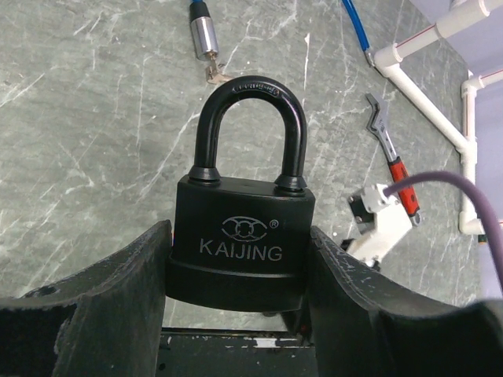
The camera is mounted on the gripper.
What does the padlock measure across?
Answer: About 5.0 cm
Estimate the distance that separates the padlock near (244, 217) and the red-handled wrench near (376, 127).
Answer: About 50.9 cm
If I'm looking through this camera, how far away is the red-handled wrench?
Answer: About 57.3 cm
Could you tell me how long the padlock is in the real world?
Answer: About 8.6 cm
